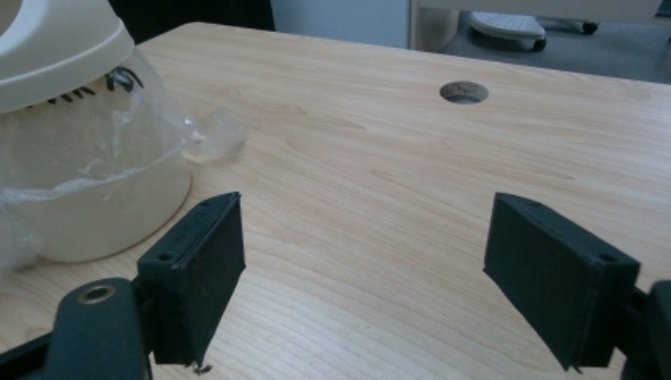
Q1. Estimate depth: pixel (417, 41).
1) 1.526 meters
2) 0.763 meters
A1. 1

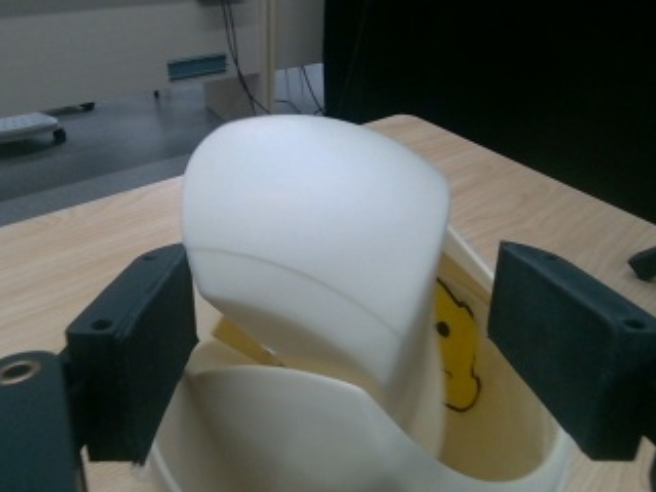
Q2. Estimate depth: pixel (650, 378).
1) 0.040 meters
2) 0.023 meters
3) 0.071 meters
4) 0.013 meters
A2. 3

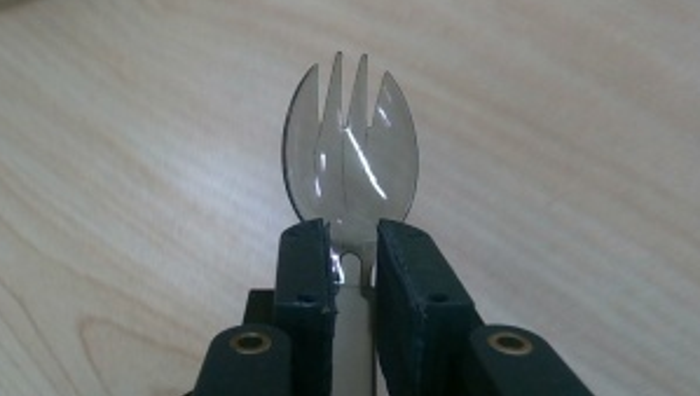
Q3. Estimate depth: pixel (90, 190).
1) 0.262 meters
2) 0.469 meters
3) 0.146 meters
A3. 3

